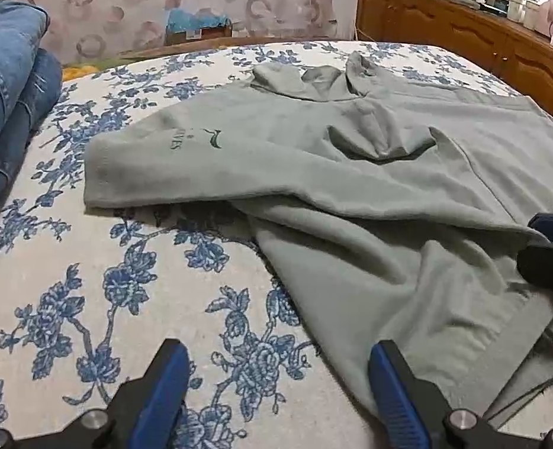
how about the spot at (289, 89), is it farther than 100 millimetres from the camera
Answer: Yes.
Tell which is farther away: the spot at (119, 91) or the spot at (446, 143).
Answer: The spot at (119, 91).
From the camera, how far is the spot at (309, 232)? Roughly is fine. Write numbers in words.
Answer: One hundred fifty-seven millimetres.
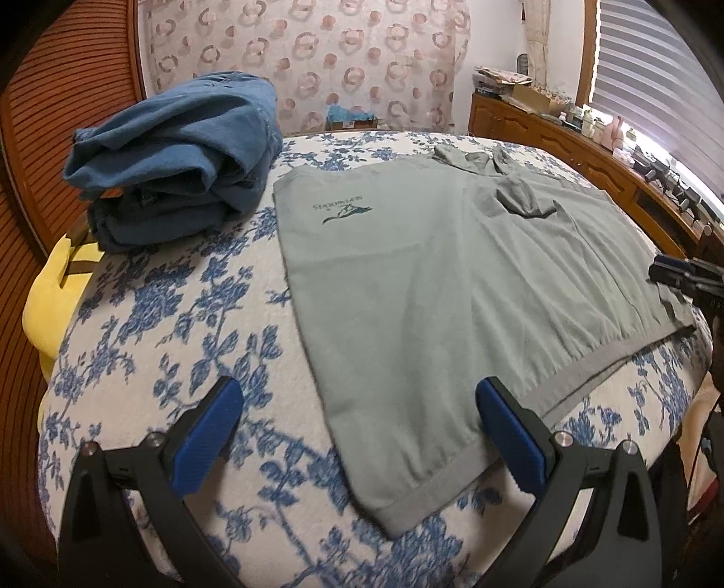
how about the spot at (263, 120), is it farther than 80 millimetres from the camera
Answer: Yes.
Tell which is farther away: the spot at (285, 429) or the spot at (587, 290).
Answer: The spot at (587, 290).
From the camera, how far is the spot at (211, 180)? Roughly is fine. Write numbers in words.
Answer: One hundred forty-six millimetres.
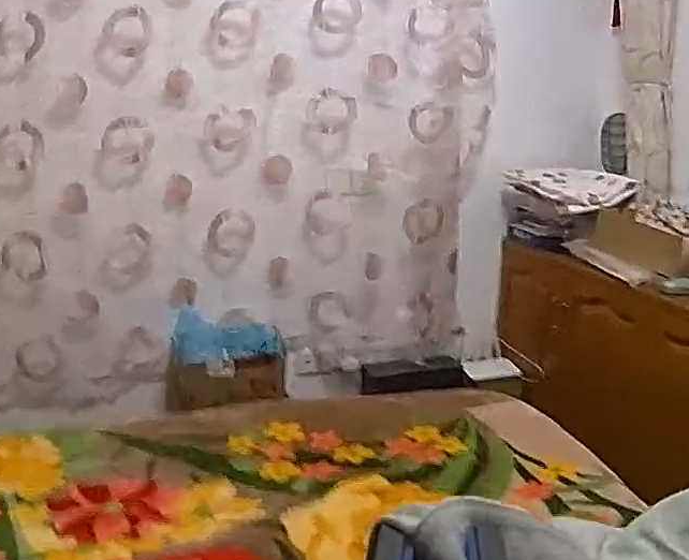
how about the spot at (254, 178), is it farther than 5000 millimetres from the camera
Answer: No.
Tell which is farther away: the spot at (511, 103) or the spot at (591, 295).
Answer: The spot at (511, 103).
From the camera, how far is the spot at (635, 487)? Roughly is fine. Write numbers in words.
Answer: One thousand seven hundred eleven millimetres.
